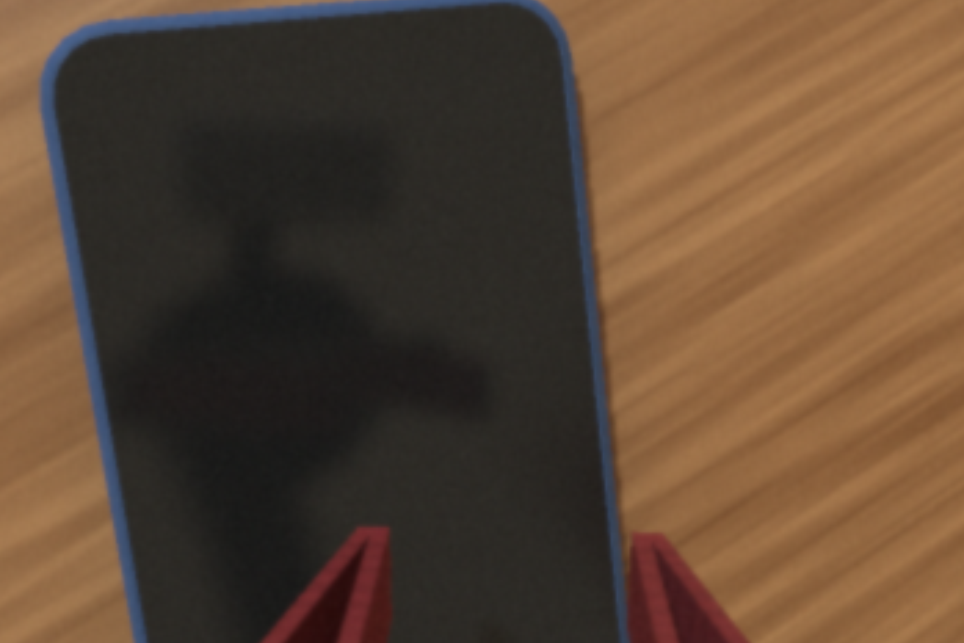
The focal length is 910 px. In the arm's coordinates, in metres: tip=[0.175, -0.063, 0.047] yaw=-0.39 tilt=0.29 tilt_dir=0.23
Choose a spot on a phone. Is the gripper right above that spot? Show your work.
Phone: at (371, 368)
Where the gripper would land: (448, 461)
Offset right in the image: about -0.011 m
Offset up in the image: about 0.014 m
Image right, in the arm's axes = (cos(yaw), sin(yaw)) = (cos(-0.39), sin(-0.39)) = (0.925, -0.380)
Image up, in the arm's axes = (-sin(yaw), cos(yaw)) = (0.380, 0.925)
Move = offset right * image right + offset up * image up = -0.011 * (0.925, -0.380) + 0.014 * (0.380, 0.925) = (-0.005, 0.017) m
Goal = tip + move = (0.175, -0.063) + (-0.005, 0.017) = (0.170, -0.046) m
Length of the move = sqrt((-0.005)^2 + 0.017^2) = 0.018 m
Lined up (within 0.02 m)? 0.018 < 0.02, so yes
